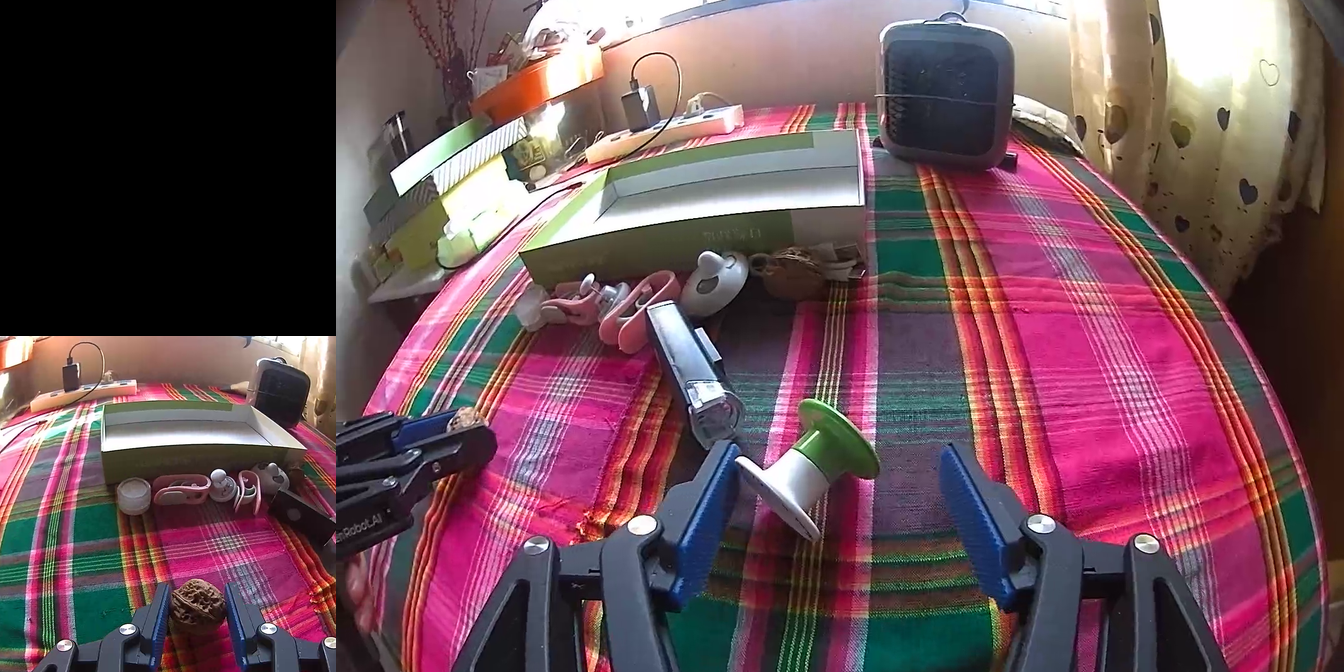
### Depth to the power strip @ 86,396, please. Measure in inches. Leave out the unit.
16.2

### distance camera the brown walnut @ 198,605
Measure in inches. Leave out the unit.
3.6

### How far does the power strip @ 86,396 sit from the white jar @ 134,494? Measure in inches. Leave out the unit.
14.9

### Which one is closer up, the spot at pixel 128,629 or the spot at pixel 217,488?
spot at pixel 128,629

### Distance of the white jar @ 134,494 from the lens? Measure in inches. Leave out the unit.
6.4

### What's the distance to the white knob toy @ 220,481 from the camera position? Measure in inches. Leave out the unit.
6.6

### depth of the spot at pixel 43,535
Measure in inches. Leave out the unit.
6.0

